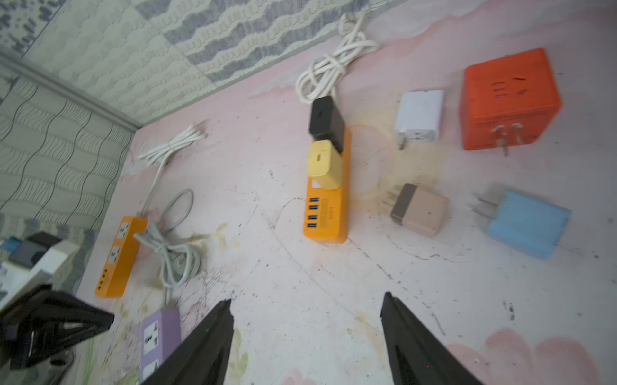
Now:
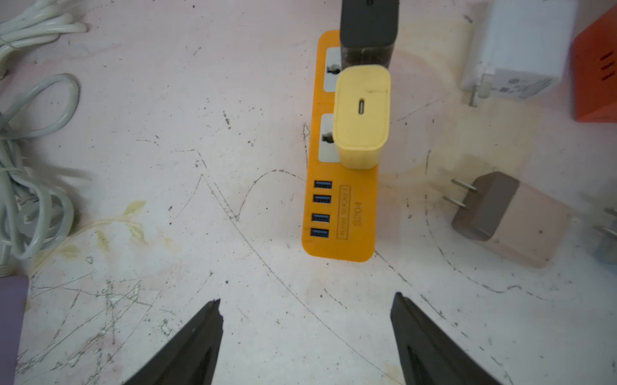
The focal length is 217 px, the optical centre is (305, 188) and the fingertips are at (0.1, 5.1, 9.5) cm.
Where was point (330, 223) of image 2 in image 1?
[317, 219]
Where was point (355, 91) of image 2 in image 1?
[316, 152]
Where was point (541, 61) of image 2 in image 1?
[425, 122]
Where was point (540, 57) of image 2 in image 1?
[425, 120]
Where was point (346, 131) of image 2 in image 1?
[312, 169]
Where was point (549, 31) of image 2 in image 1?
[429, 106]
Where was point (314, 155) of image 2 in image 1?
[309, 185]
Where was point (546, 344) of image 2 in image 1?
[456, 291]
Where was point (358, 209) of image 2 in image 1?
[331, 210]
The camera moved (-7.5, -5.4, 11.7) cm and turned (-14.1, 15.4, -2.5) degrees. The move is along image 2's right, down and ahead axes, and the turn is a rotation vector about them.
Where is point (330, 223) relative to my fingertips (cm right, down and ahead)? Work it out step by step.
Same point in image 1: (317, 219)
Lens distortion: small
Corrected for the turn = (317, 219) rotated by (14.1, -15.4, 2.5) degrees = (258, 164)
Disparity in x = 258 - 330 = -72 px
Pixels from centre = 258 - 305 = -47 px
Depth = (focal length · move right - pixels from centre · move ahead) / disparity = (217 · (-7.5) - (-47) · 11.7) / (-72) = (-1627.5 - (-549.9)) / (-72) = -1077.6 / (-72) = 15.0 cm
Right of the camera ≈ 1.8 cm
Down from the camera ≈ 2.2 cm
From the fingertips = (right, down, depth) - fingertips = (1.8, 2.2, 15.0) - (0.1, 5.1, 9.5) = (1.7, -2.9, 5.5) cm
Between the fingers? no
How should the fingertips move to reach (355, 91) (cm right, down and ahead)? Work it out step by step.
Same point in image 1: (316, 152)
Lens distortion: small
Corrected for the turn = (316, 152) rotated by (14.1, -15.4, 2.5) degrees = (258, 91)
Disparity in x = 258 - 355 = -97 px
Pixels from centre = 258 - 305 = -47 px
Depth = (focal length · move right - pixels from centre · move ahead) / disparity = (217 · (-7.5) - (-47) · 11.7) / (-97) = (-1627.5 - (-549.9)) / (-97) = -1077.6 / (-97) = 11.1 cm
Right of the camera ≈ 2.6 cm
Down from the camera ≈ -4.6 cm
From the fingertips = (right, down, depth) - fingertips = (2.6, -4.6, 11.1) - (0.1, 5.1, 9.5) = (2.5, -9.7, 1.6) cm
Between the fingers? no
